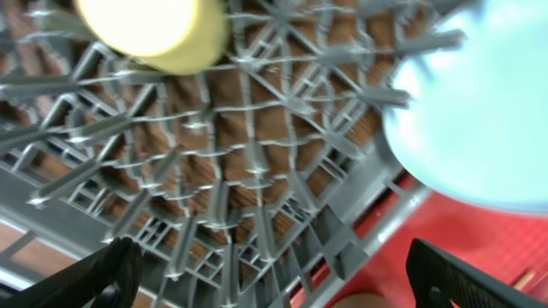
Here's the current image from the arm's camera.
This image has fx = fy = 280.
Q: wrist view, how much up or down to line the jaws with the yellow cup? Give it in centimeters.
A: up: 6.6 centimetres
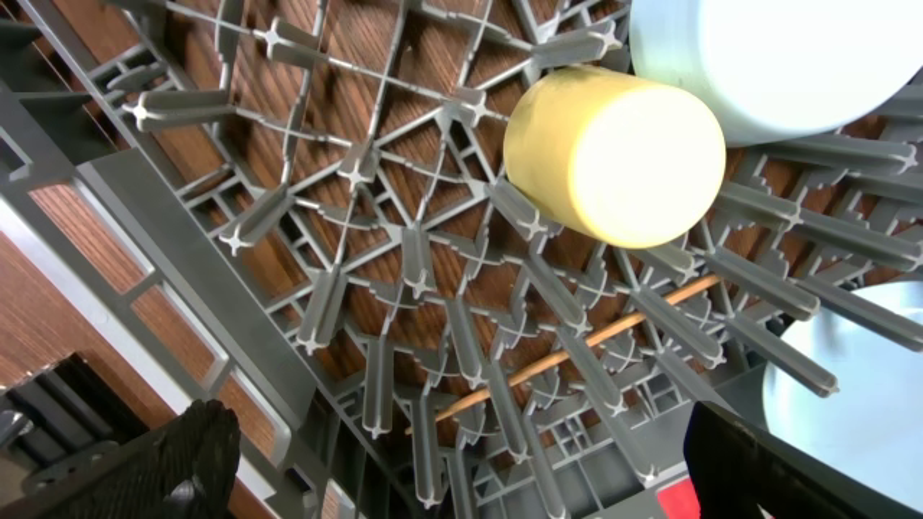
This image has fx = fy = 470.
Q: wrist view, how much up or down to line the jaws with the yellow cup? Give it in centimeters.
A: up: 4.0 centimetres
